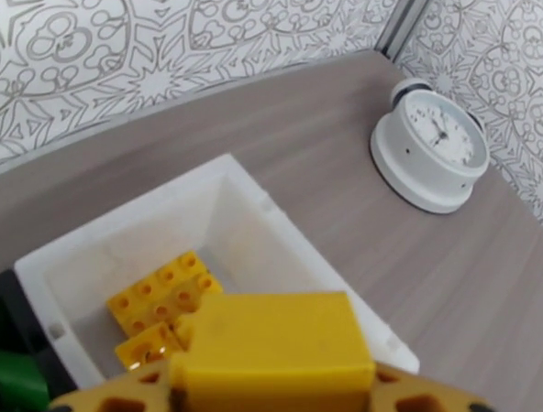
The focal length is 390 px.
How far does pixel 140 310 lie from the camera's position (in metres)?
0.20

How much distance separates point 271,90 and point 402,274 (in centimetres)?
20.7

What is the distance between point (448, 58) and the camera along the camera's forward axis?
0.46 metres

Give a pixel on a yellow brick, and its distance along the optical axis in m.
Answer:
[271, 358], 0.073 m

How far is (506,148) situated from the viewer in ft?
1.45

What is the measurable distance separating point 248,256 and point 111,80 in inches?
7.32

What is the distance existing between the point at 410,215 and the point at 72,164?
27.6cm

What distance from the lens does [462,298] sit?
282mm

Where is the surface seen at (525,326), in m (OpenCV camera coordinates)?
(0.240, 0.115, 0.284)

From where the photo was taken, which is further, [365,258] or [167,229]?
[365,258]

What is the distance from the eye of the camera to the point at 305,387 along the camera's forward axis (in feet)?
0.23

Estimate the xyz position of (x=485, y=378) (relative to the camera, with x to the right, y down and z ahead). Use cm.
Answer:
(17.2, 14.0, 24.4)

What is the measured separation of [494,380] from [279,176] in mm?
250

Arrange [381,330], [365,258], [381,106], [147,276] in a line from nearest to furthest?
[381,330] → [147,276] → [365,258] → [381,106]

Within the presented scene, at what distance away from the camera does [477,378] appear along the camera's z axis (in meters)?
0.24

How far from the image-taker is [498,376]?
0.25 meters

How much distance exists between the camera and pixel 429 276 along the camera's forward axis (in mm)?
286

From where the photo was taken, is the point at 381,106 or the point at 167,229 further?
the point at 381,106
